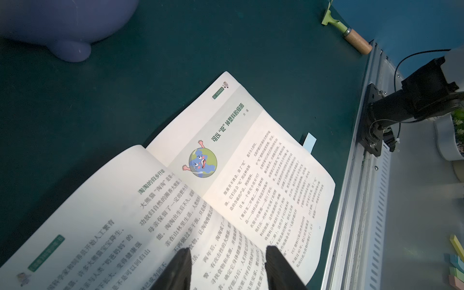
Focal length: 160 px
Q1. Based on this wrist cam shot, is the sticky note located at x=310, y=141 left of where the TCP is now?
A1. No.

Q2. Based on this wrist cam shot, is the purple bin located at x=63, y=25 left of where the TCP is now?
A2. Yes.

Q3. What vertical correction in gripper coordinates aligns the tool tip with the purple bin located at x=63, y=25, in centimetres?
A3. It's 11.3 cm up in the gripper's frame.

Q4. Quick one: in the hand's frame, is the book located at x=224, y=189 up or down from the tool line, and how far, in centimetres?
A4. Go 4.0 cm down.

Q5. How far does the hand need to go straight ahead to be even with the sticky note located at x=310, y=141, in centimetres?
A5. That'd be 19.4 cm.

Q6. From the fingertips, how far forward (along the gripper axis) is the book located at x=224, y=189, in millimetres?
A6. About 91 mm along the axis.

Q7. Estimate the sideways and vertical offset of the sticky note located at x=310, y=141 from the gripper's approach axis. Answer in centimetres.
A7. Shift 13.9 cm right and 2.7 cm down.

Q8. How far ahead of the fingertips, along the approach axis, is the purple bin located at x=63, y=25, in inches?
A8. Around 4.0 in forward.

